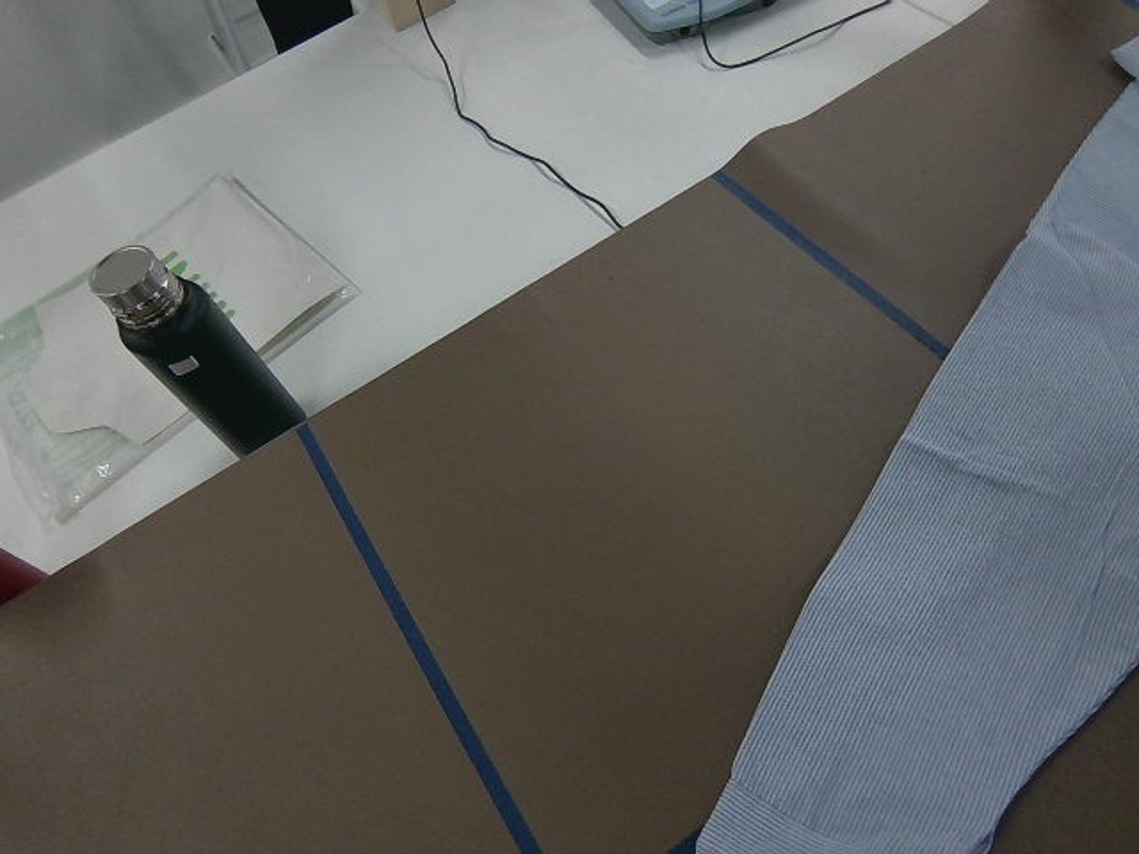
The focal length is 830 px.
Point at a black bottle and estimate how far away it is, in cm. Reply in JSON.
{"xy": [171, 324], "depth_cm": 59.6}
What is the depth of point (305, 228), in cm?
91.6
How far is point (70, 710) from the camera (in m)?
0.545
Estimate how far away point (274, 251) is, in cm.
89.7
